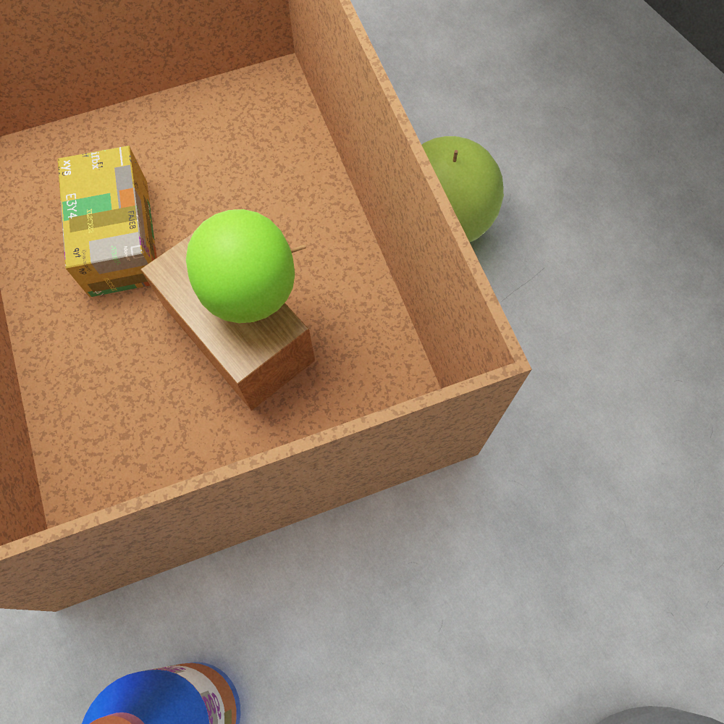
est. distance point (x=360, y=419) to the box at (x=106, y=220) (mm): 289
camera-to-point (x=360, y=419) distance (mm): 317
point (x=259, y=266) z-depth (mm): 399
d(point (x=259, y=266), point (x=623, y=516)) (mm): 295
